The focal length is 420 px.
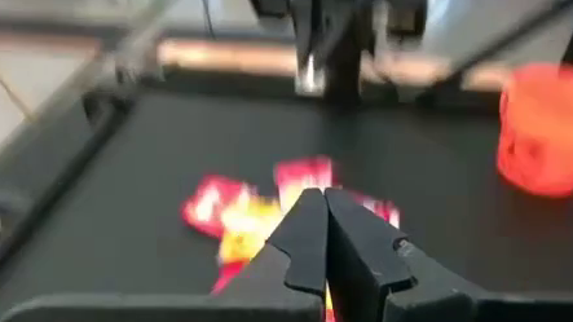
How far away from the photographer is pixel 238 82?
76.5 cm

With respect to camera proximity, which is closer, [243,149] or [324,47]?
[324,47]

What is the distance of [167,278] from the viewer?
455mm

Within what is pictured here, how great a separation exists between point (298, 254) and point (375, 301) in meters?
0.01

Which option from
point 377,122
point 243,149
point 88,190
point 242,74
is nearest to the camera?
point 88,190

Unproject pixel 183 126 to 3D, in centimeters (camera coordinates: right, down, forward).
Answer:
(-16.6, -5.6, 66.8)

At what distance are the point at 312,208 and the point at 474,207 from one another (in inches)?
20.31

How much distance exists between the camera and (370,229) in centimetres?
8.2

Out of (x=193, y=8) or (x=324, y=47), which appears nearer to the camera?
(x=324, y=47)

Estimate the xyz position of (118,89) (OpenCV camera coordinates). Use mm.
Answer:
(-289, -122, 711)

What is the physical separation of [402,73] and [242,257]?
0.52m

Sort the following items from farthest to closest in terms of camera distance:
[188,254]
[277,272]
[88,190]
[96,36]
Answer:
1. [96,36]
2. [88,190]
3. [188,254]
4. [277,272]

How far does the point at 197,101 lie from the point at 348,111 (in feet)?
0.86

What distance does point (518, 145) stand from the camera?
0.56 meters

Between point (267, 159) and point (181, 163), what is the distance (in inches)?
4.80

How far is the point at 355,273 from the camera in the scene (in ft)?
0.25

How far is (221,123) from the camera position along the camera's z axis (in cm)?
67.7

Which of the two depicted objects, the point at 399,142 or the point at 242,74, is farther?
the point at 242,74

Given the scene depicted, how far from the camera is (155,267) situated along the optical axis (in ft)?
1.52

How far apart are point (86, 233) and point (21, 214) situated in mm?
81

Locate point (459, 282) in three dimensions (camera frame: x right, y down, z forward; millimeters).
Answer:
(26, 18, 63)

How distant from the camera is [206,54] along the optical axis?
870mm

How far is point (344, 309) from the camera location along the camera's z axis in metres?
0.09
